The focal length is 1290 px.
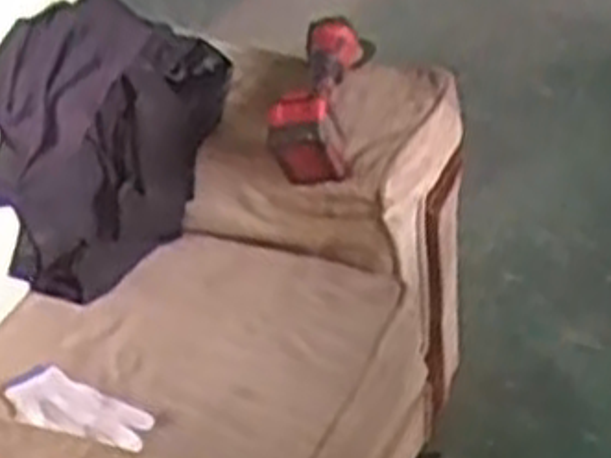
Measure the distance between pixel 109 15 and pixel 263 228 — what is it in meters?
0.411

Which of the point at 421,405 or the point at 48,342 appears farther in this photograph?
the point at 421,405

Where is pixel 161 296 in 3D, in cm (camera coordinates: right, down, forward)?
(-19.2, 9.0, 171.7)

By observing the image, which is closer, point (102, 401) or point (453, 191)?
point (102, 401)

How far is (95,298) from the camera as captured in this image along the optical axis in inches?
70.05

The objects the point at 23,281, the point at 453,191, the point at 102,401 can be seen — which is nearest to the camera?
the point at 102,401

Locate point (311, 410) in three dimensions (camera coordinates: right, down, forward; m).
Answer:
(0.007, 0.224, 1.589)

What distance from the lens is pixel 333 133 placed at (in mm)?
1697

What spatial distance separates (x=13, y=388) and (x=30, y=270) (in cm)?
19.9

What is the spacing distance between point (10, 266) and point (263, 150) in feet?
1.236

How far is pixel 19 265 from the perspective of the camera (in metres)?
1.753

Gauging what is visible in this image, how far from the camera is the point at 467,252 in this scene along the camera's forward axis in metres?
2.265

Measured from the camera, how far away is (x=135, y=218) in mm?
1819

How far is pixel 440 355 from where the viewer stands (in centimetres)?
195.4

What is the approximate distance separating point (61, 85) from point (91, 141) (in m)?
0.092

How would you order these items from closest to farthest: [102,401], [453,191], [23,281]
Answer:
[102,401], [23,281], [453,191]

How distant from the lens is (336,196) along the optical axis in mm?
1696

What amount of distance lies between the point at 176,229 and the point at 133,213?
0.064 metres

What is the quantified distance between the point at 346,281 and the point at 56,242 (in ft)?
1.329

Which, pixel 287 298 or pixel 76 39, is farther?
pixel 76 39

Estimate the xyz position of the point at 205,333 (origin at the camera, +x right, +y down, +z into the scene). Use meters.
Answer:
(-0.125, 0.131, 1.618)

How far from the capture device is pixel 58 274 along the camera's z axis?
178.0 cm

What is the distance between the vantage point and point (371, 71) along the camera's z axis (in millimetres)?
1907
